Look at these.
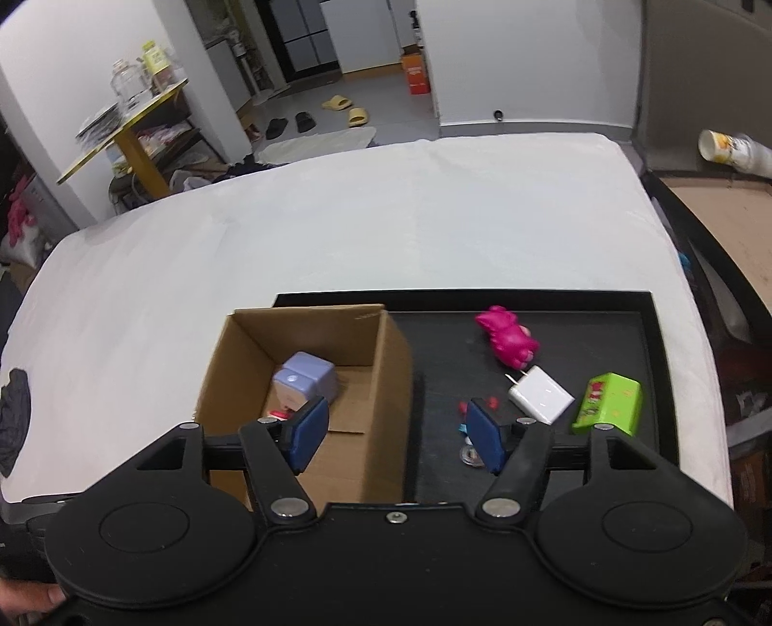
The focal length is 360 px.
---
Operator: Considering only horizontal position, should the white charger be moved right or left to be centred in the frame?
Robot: left
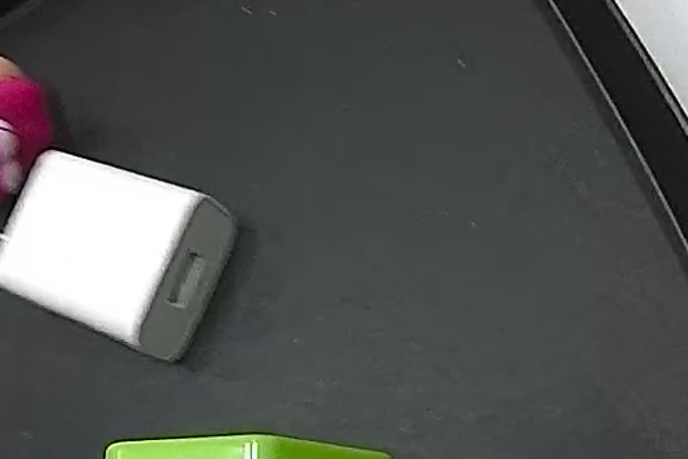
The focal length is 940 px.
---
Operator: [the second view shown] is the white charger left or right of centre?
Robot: left
